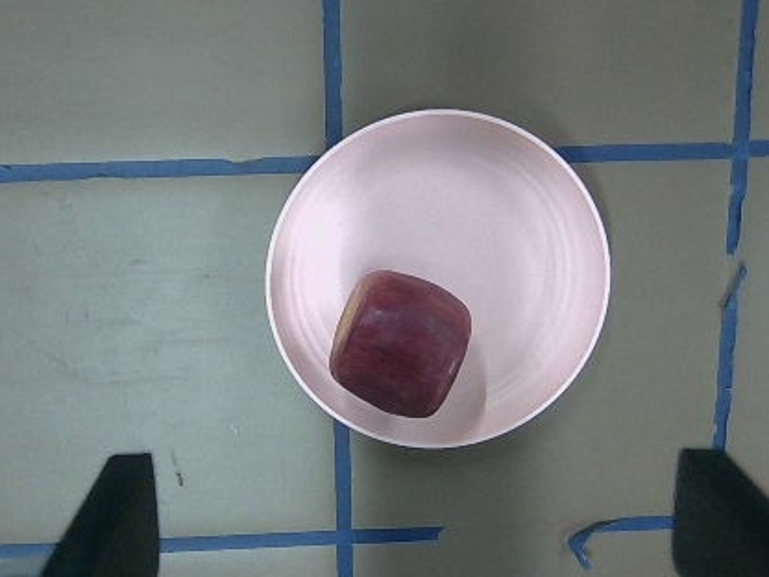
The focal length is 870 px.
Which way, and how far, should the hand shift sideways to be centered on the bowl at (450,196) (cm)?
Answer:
Probably 3.8 centimetres to the right.
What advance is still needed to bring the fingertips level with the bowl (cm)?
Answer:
35.7 centimetres or so.
